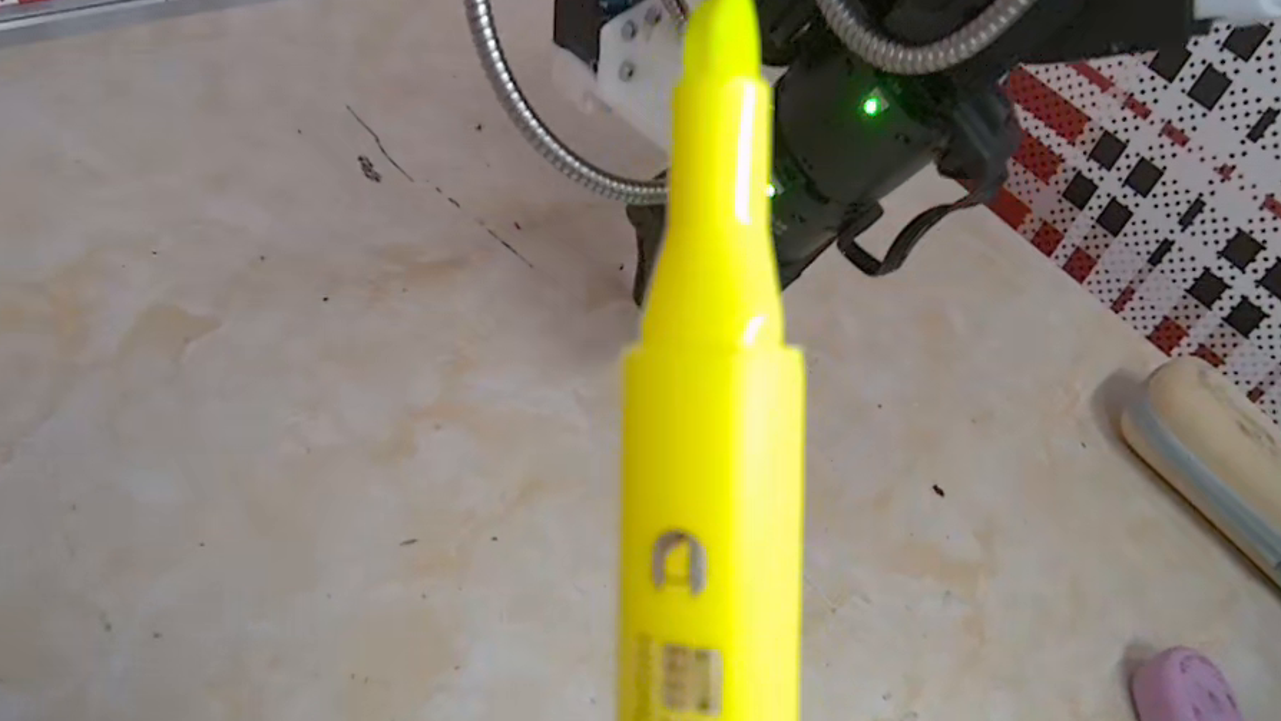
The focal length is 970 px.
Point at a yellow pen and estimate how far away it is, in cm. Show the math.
Location: (711, 374)
Edges: (621, 638), (797, 642)
Size in the image = √((797 - 621)² + (642 - 638)²) = 176 px
True size ≈ 1.3 cm
Distance = focal length · true size / size in the image = 970 · 1.3 / 176 = 7.2 cm
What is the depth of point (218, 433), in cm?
39.0
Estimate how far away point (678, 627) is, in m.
0.072
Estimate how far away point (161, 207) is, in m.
0.452
